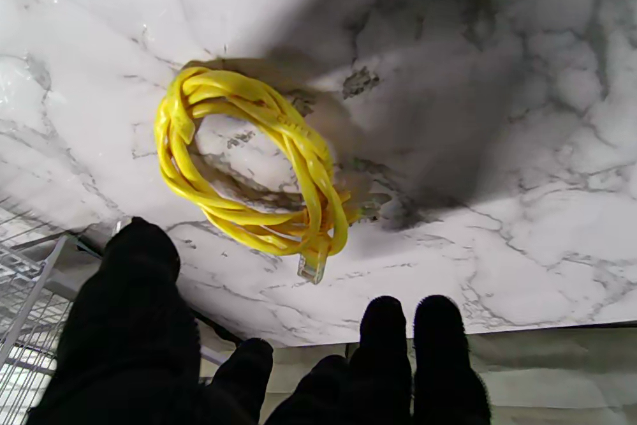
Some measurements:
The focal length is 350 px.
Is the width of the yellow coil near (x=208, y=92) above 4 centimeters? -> Yes
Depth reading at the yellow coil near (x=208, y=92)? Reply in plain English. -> The yellow coil near (x=208, y=92) sits about 12.3 centimeters away.
